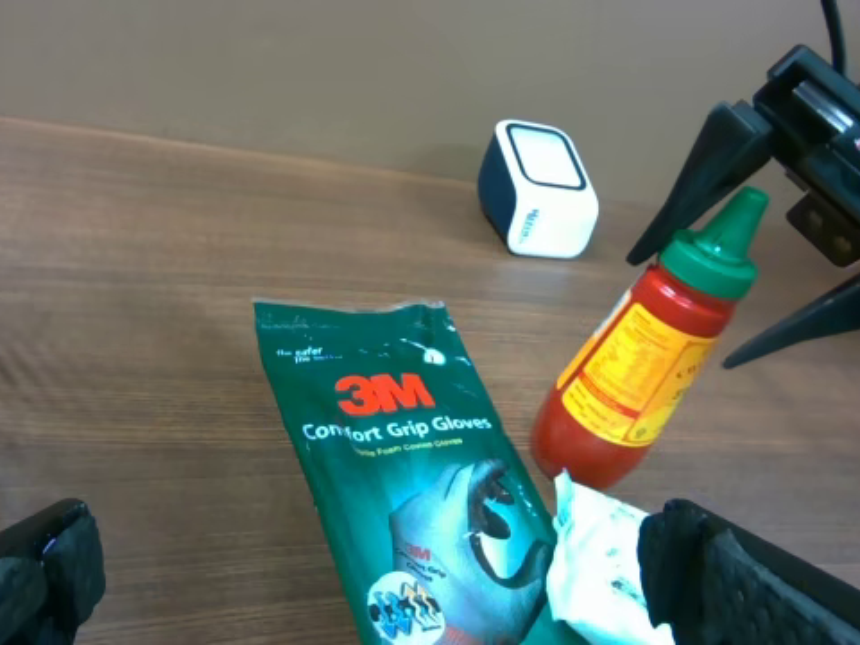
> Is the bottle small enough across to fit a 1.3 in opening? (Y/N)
N
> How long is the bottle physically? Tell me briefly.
Maybe 6.5 in.
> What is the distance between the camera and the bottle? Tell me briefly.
It's about 11.4 in away.
